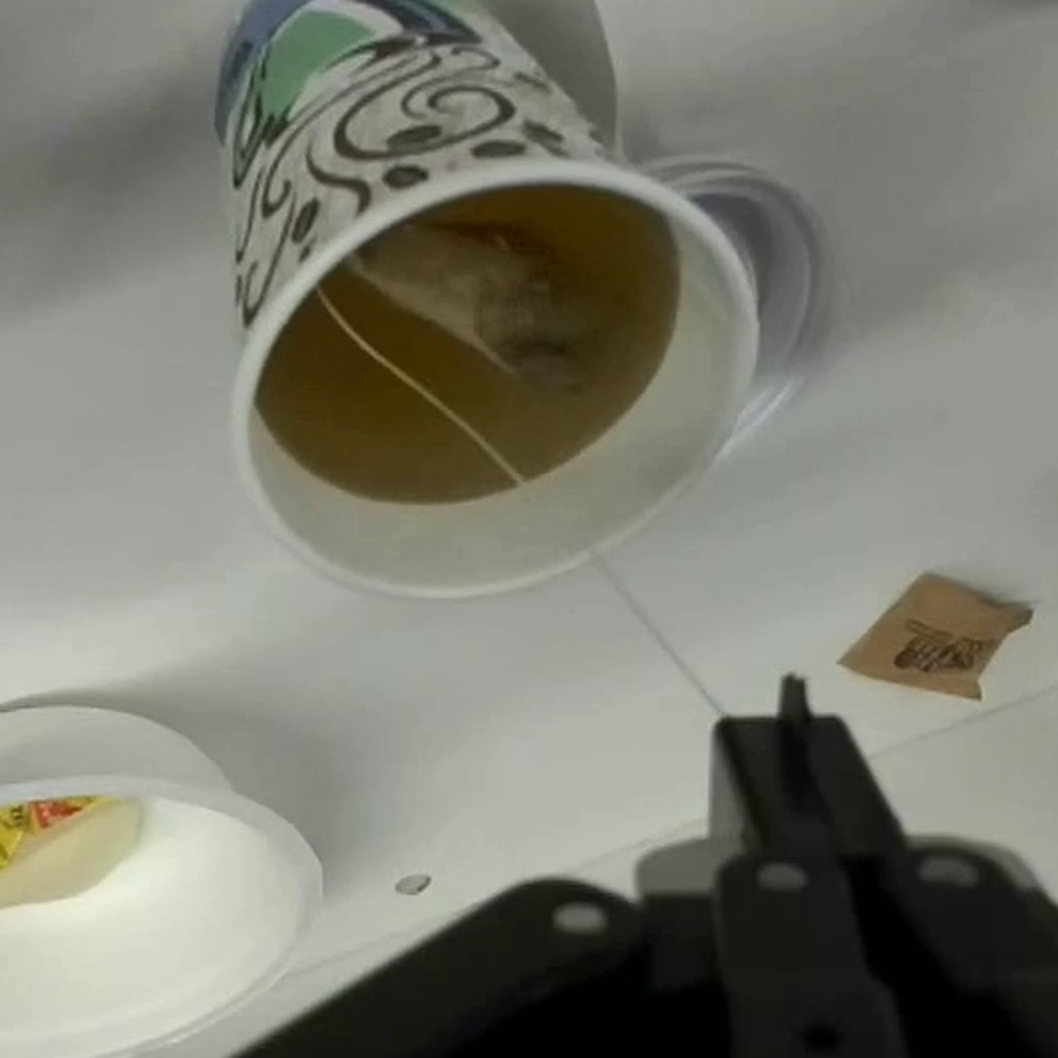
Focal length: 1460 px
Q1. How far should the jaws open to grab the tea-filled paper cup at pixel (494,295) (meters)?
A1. 0.107 m.

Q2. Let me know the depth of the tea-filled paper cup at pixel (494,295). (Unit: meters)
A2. 0.295 m.

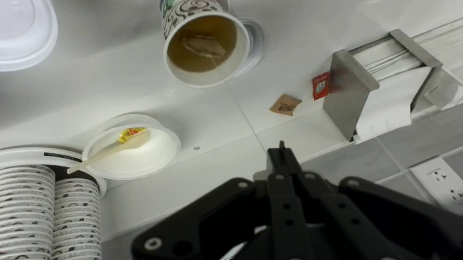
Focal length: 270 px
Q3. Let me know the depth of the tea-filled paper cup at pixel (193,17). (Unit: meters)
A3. 0.234 m.

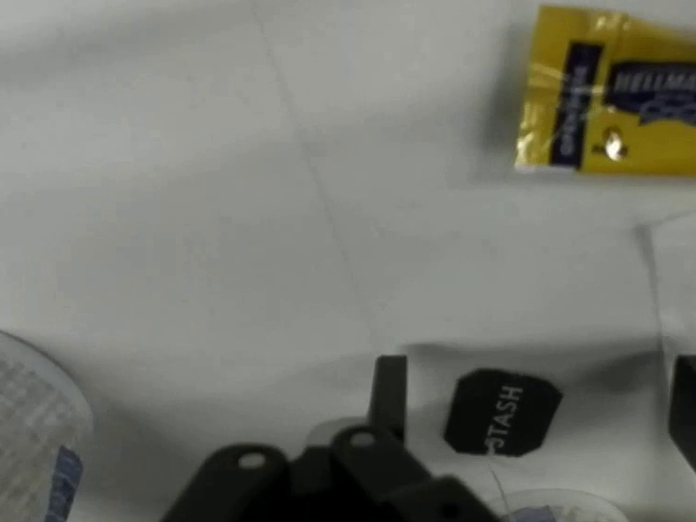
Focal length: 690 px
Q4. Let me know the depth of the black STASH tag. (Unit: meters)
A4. 0.187 m.

